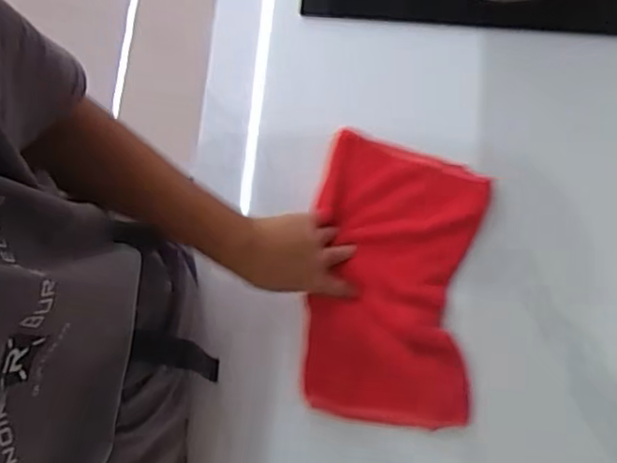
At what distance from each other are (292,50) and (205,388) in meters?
0.452

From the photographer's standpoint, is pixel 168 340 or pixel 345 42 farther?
pixel 345 42

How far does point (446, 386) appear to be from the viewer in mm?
639

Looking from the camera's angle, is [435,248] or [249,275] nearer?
[249,275]

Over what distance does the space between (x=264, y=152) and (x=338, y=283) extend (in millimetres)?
210

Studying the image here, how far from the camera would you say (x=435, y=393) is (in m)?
0.637

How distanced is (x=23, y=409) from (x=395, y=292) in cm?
39.2

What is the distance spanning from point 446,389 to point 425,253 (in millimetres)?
141

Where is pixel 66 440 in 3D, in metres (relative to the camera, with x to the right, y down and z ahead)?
(-0.148, 0.127, 0.396)

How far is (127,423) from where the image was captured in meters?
0.515

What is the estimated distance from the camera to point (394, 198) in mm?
695

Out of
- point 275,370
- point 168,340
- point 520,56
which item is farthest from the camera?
point 275,370

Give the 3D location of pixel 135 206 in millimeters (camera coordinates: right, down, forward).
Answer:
(-150, -22, 562)

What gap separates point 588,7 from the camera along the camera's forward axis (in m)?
0.966

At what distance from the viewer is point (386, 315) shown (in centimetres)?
66.1

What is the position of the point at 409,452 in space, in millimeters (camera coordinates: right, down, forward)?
(124, 270, 781)

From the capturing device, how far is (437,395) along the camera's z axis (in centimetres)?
63.6

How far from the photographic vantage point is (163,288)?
581 millimetres

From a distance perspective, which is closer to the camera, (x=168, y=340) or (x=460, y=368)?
(x=168, y=340)

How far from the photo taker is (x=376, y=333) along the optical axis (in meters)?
0.647

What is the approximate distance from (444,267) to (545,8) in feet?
1.848

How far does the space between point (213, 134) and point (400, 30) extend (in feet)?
0.832

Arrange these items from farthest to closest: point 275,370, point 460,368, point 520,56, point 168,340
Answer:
1. point 275,370
2. point 520,56
3. point 460,368
4. point 168,340
